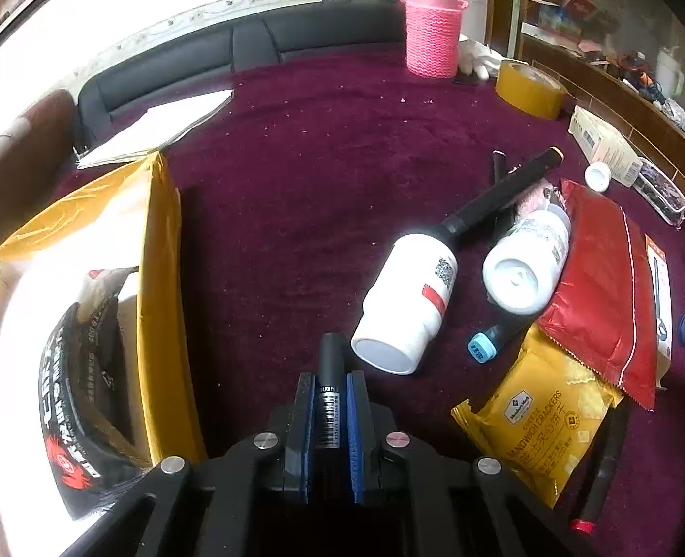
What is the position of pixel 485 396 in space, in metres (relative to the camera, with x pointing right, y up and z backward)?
(0.065, -0.051, -0.117)

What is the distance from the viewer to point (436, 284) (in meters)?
0.117

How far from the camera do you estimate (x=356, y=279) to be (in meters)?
0.157

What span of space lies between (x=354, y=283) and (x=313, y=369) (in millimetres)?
50

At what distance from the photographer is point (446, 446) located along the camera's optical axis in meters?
0.105

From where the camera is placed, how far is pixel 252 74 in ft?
1.333

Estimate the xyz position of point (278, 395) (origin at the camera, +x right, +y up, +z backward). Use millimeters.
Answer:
(-27, -50, -122)

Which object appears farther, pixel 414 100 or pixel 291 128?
pixel 414 100

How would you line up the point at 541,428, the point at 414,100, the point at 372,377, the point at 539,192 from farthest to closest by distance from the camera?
the point at 414,100, the point at 539,192, the point at 372,377, the point at 541,428

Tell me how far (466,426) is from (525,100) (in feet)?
1.338

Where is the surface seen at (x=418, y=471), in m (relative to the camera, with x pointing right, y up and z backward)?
(0.019, -0.046, -0.061)

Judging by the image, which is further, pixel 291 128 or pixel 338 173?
pixel 291 128

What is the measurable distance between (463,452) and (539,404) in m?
0.037

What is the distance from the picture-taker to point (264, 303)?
0.493 ft

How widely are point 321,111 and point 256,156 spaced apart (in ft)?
0.328

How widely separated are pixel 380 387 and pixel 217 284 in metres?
0.103

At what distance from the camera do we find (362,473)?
6.3 centimetres

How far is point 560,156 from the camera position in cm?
15.7

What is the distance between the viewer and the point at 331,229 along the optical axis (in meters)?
0.178

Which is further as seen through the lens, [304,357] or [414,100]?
[414,100]

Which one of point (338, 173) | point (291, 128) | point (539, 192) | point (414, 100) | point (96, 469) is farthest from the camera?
point (414, 100)

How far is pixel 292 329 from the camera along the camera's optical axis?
14.1 cm

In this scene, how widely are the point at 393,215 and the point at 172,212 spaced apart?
0.141 metres
